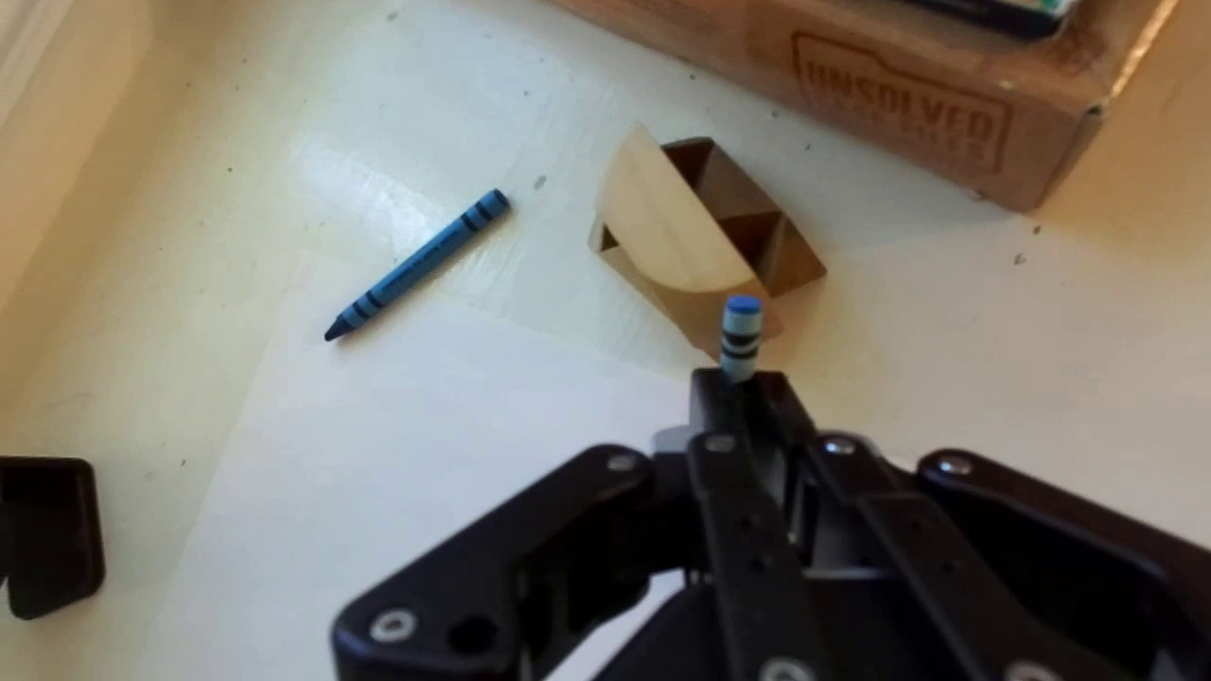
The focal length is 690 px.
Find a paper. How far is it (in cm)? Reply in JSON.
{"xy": [410, 422], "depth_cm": 24.4}
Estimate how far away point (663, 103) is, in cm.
23.5
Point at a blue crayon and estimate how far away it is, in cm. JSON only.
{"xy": [489, 206], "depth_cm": 24.3}
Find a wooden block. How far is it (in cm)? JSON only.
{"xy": [695, 235], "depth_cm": 17.5}
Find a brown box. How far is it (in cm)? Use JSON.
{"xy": [981, 102], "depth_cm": 15.7}
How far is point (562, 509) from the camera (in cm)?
10.7
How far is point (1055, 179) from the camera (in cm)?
16.8
